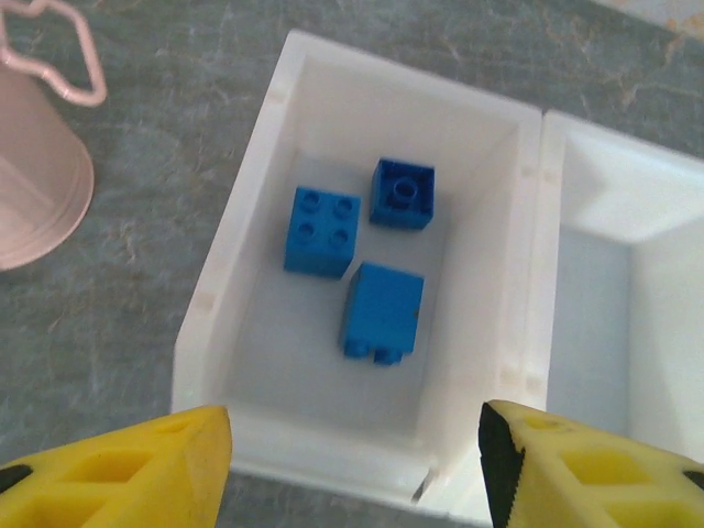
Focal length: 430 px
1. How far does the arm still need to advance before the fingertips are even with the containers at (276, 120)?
11.2 centimeters
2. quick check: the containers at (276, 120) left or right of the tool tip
Left
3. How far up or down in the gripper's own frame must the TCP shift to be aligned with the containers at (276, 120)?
4.9 centimeters up
